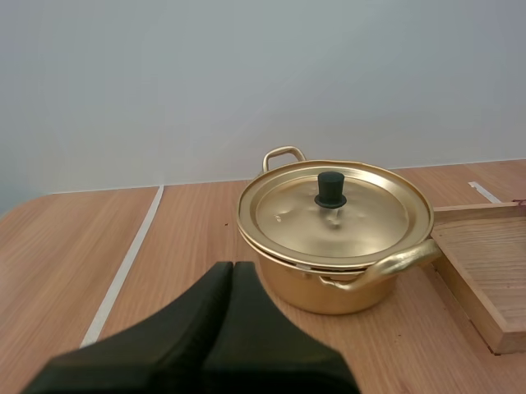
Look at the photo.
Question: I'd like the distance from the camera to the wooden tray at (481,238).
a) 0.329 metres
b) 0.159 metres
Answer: a

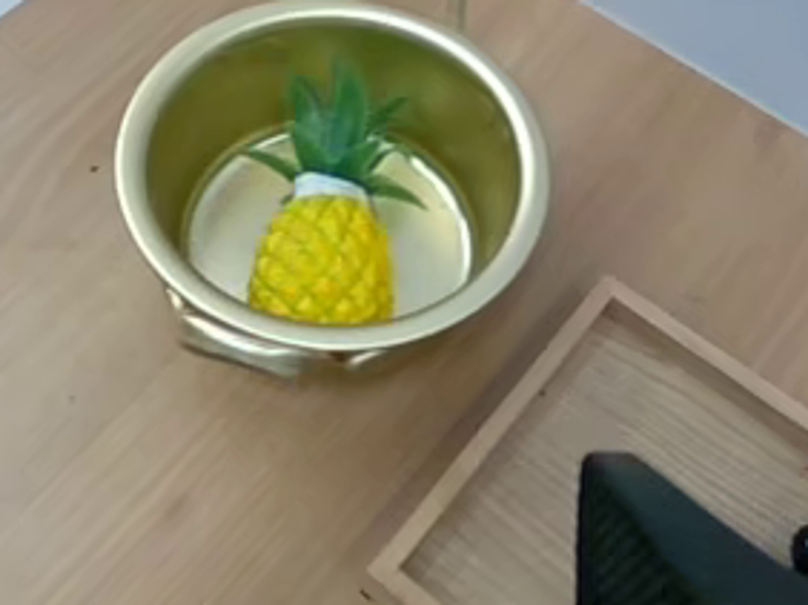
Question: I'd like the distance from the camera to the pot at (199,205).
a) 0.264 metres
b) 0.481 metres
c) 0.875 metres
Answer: b

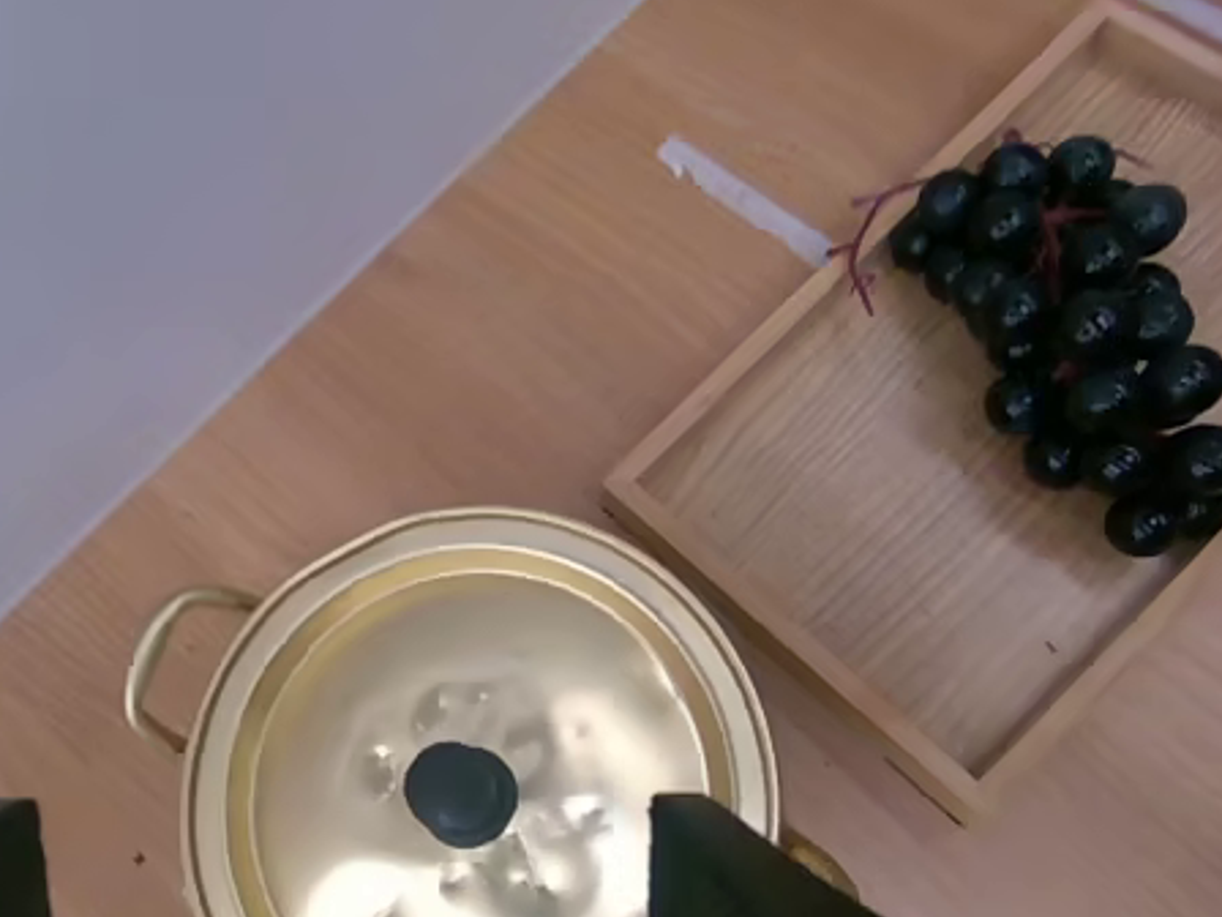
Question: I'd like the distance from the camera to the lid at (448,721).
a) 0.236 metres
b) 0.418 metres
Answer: a

